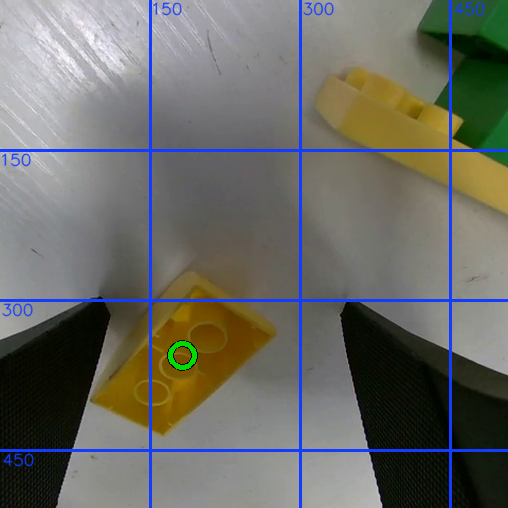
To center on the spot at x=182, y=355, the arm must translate left.
